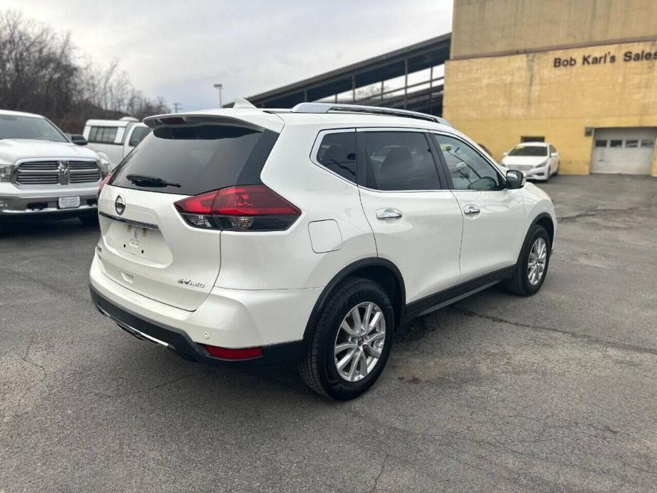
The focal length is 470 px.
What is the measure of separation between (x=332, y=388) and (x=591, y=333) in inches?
101

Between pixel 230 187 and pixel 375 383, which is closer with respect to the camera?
pixel 230 187

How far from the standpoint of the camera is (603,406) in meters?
2.96

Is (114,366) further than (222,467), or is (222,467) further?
(114,366)

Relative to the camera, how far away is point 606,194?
52.9 feet

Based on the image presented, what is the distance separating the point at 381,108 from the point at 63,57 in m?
38.6

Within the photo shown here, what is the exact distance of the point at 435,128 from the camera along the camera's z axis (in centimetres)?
381

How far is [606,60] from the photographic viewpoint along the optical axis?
856 inches

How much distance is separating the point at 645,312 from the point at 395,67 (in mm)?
27753

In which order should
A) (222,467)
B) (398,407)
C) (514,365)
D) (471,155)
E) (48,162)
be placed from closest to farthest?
(222,467)
(398,407)
(514,365)
(471,155)
(48,162)

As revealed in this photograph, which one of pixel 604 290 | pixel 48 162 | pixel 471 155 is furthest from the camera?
pixel 48 162

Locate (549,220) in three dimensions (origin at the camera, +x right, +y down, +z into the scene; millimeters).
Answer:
(2409, -283, 5180)

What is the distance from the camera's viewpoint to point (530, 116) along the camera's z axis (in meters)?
24.0

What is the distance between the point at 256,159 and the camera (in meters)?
2.55

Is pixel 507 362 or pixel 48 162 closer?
pixel 507 362

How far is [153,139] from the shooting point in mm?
3170

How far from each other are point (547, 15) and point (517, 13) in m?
1.44

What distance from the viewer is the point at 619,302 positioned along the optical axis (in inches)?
193

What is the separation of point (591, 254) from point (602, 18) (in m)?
20.3

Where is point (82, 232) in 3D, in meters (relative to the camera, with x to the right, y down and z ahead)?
(-4.13, -0.23, 7.96)

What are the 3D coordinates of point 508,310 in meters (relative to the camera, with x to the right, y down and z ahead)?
(1.77, 0.63, 4.67)

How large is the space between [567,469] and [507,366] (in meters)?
1.13

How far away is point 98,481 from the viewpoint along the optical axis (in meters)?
2.27
